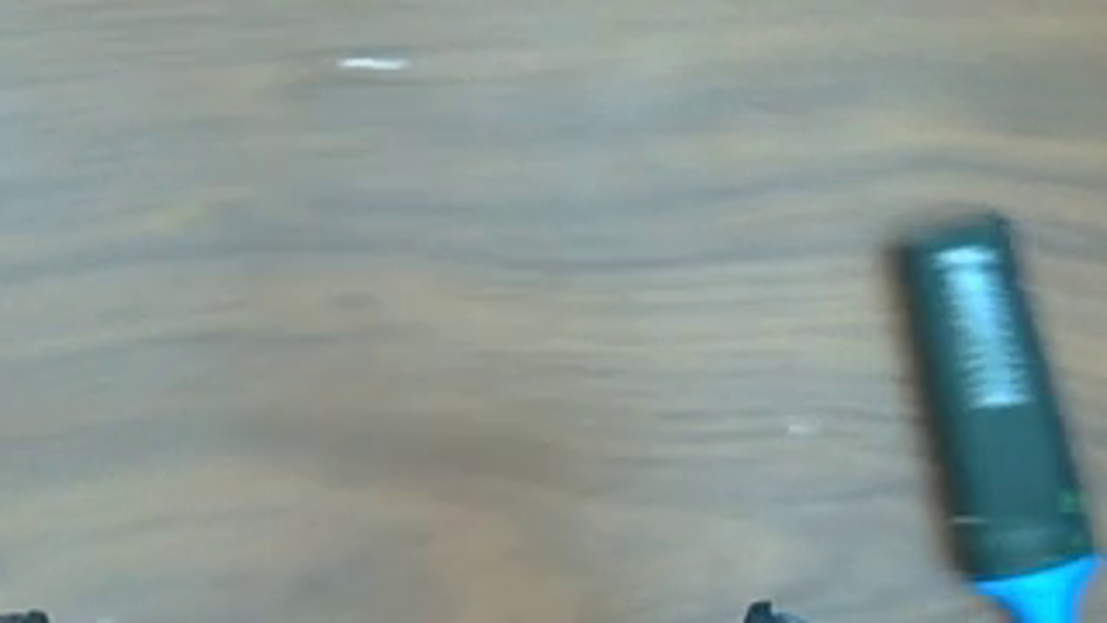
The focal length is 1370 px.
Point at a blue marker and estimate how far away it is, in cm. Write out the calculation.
Pixel: (1015, 493)
Edges: (941, 469), (1065, 436)
Apparent size = √((1065 - 941)² + (469 - 436)²) = 128 px
Physical size ≈ 2.5 cm
Depth = focal length · physical size / apparent size = 1370 · 2.5 / 128 = 26.8 cm
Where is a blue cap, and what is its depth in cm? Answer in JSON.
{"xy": [1046, 597], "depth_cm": 28.0}
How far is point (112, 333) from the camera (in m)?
0.296
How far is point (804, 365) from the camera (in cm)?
29.0
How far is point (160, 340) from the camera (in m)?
0.296
